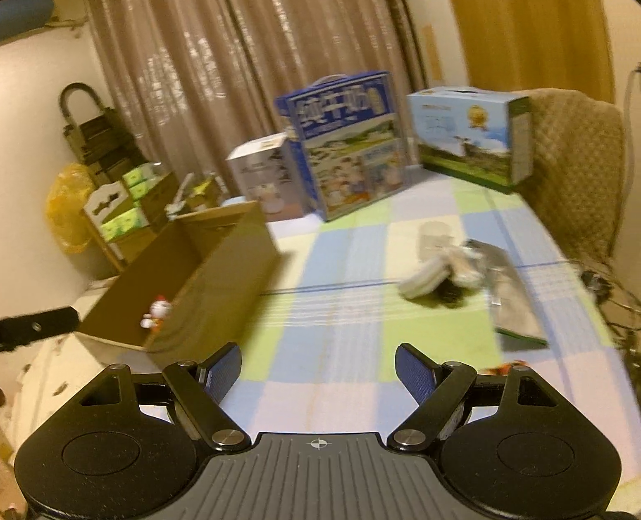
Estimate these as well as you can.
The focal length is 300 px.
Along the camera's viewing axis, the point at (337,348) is 15.5 inches out.
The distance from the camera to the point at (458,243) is 19.4 inches.
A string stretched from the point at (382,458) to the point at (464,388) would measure 1.5 inches.
